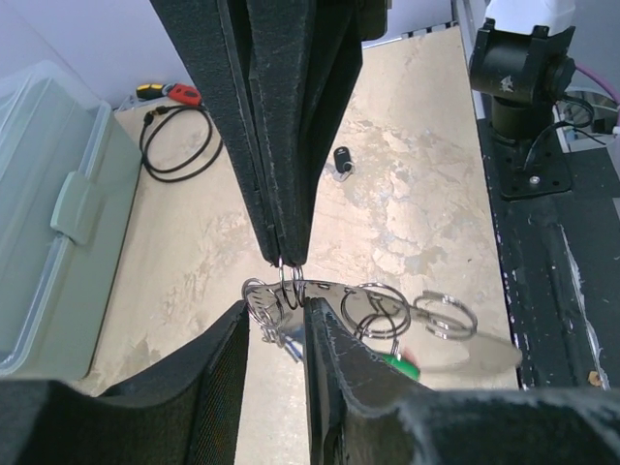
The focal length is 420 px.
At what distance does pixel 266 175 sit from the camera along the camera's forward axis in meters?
0.11

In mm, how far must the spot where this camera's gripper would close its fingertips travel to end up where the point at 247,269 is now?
399

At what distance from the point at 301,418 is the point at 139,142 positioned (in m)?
0.58

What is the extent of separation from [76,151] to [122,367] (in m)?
0.31

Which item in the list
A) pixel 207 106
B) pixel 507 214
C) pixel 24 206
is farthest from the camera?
pixel 24 206

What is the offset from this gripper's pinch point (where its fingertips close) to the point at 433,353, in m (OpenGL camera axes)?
(0.132, -0.094, -0.265)

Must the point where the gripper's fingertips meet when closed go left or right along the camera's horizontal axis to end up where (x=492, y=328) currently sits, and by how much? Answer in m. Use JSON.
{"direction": "right", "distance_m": 0.188}

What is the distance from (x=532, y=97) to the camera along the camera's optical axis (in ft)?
1.29

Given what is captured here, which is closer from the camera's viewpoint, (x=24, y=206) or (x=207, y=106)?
(x=207, y=106)

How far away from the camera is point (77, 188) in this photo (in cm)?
54.4

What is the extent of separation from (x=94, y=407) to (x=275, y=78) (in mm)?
80

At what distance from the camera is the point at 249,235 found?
0.57m

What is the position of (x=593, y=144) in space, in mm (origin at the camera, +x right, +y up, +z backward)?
(312, 96, -460)

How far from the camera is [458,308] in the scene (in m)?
0.43

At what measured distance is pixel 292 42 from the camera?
3.71 inches

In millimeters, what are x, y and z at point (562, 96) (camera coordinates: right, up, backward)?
(245, 132, -406)

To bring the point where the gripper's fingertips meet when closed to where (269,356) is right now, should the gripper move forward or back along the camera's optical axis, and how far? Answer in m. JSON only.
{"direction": "forward", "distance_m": 0.318}

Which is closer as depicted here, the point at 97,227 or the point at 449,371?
the point at 449,371

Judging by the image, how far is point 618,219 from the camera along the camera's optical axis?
16.17 inches

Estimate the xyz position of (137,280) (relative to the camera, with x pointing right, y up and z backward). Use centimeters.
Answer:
(-25.0, -6.9, -59.4)

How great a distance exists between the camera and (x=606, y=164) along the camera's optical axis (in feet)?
1.45

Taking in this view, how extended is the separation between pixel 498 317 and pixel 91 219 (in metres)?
0.52

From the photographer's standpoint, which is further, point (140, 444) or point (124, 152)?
point (124, 152)

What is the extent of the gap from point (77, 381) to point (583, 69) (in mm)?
752

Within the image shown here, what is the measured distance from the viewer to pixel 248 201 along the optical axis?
11.8cm

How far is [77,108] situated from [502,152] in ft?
1.94

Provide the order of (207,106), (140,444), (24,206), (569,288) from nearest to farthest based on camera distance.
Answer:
(140,444), (207,106), (569,288), (24,206)
